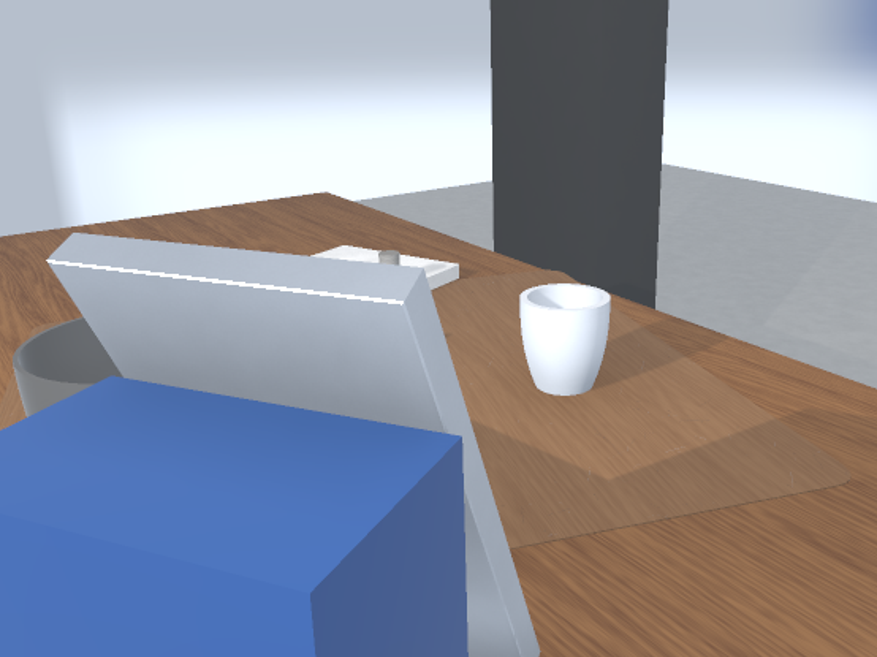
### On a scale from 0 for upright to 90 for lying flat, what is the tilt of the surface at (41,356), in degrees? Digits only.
2

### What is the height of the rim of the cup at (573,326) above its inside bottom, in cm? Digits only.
5.4

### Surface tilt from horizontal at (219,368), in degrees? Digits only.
64

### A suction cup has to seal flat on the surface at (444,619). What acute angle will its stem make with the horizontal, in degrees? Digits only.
0

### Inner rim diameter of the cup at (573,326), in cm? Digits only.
4.5

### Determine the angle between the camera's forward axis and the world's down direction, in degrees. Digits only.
70

